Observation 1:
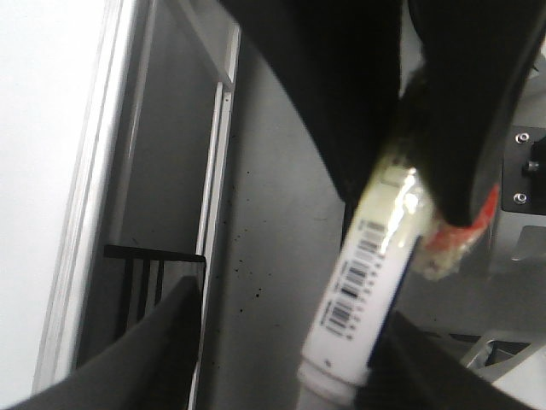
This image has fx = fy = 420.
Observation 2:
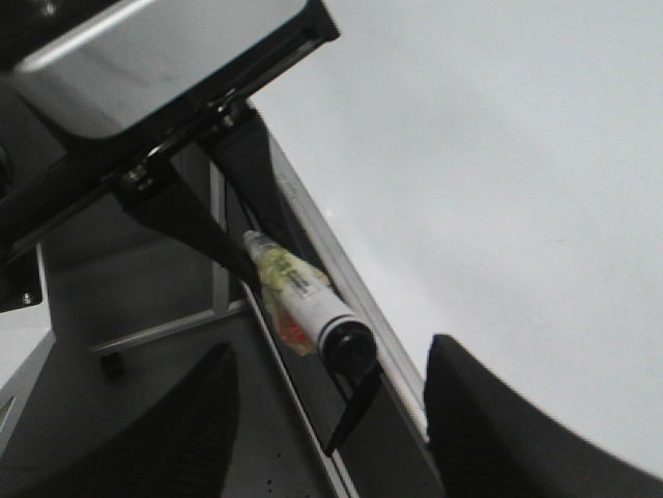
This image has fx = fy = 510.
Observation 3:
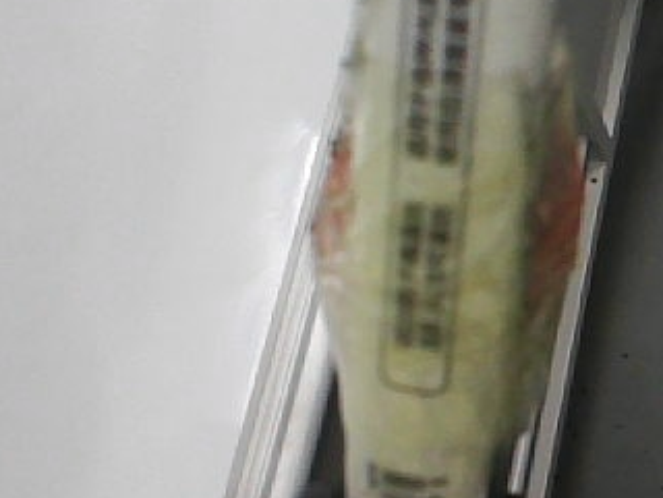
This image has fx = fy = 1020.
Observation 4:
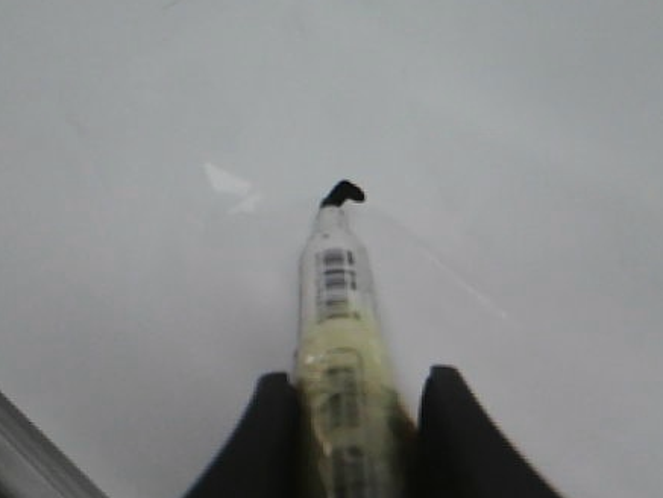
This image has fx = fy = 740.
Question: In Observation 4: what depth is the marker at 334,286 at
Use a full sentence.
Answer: The marker at 334,286 appears at a camera distance of 139 millimetres.

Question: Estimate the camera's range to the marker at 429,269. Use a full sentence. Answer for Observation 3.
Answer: The marker at 429,269 appears at a camera distance of 80 millimetres.

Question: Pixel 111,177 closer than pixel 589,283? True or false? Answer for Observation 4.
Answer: false

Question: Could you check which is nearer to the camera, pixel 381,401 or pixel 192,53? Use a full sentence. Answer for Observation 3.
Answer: For pixel 381,401 versus pixel 192,53, closer to the camera is pixel 381,401.

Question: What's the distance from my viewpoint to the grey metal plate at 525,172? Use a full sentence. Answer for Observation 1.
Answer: Along the camera's viewing axis, the grey metal plate at 525,172 is 323 millimetres out.

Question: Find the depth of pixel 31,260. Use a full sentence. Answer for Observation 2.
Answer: Pixel 31,260 has a depth from the camera of 440 millimetres.

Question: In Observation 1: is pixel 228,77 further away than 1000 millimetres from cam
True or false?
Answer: false

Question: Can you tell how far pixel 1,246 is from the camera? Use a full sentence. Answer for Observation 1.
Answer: The camera depth at pixel 1,246 is 256 millimetres.

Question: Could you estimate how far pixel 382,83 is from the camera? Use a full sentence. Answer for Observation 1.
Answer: The camera depth at pixel 382,83 is 95 millimetres.

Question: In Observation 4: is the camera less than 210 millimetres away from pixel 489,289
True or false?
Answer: true

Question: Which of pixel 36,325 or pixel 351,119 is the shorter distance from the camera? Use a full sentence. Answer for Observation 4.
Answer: In the comparison between pixel 36,325 and pixel 351,119, the closer to the camera is pixel 351,119.

